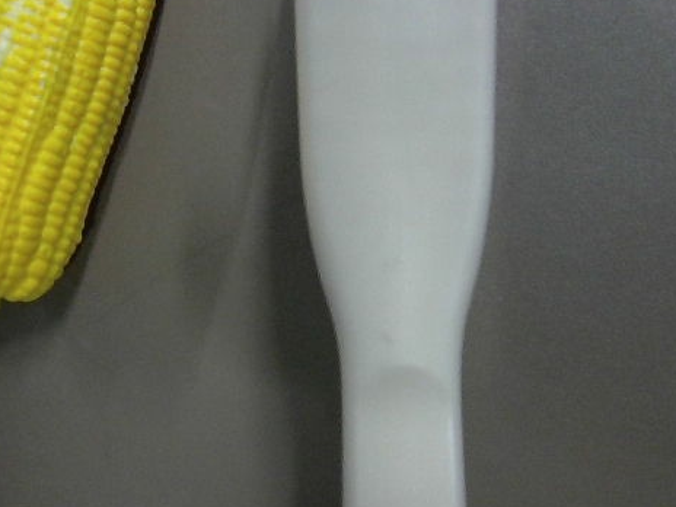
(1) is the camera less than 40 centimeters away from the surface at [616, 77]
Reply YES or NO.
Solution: YES
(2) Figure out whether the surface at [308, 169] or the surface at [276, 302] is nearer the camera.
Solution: The surface at [308, 169]
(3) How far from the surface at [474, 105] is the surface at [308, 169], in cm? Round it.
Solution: 4 centimeters
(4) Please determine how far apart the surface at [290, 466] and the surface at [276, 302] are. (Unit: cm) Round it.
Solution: 6 centimeters
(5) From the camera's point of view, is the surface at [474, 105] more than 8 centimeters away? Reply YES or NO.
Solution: YES
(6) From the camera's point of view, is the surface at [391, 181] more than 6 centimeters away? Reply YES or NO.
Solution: YES
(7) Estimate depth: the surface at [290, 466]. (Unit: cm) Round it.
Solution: 24 centimeters
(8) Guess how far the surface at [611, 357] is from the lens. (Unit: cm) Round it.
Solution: 22 centimeters
